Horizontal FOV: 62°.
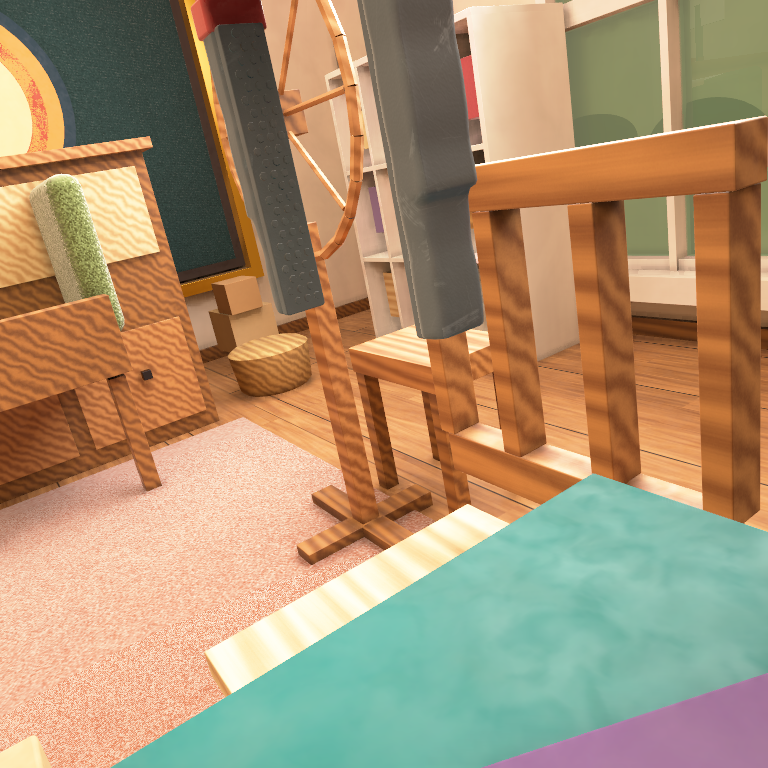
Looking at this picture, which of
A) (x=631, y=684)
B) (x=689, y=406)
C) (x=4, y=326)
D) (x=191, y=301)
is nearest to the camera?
(x=631, y=684)

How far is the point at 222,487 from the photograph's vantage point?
238.4 cm

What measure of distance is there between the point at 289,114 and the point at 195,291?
9.354 feet

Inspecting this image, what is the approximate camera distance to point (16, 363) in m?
2.10

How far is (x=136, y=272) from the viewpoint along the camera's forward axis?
2.83 meters

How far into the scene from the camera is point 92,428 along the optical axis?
2.83 m

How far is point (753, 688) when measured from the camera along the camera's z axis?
0.767 feet

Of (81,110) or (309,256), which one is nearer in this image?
(309,256)

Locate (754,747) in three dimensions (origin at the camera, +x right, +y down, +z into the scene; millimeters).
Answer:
(123, 121, 213)

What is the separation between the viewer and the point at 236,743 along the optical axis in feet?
0.94

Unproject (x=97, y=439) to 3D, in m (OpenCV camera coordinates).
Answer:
(-1.274, 0.247, 2.844)

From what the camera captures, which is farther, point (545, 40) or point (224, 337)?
point (224, 337)

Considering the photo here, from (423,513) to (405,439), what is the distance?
584 mm

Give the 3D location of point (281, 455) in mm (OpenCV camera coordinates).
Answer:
(-411, 287, 2565)

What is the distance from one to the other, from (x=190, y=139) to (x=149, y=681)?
345.0 cm

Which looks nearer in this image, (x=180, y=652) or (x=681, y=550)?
(x=681, y=550)

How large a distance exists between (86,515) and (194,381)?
0.86 m

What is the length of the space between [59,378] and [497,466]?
1829mm

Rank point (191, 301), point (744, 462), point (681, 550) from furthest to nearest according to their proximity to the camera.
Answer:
point (191, 301)
point (744, 462)
point (681, 550)

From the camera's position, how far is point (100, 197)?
269.1cm

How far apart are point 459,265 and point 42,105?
416.9cm

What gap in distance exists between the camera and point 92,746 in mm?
1317

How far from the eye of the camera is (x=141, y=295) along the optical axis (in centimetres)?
286.0
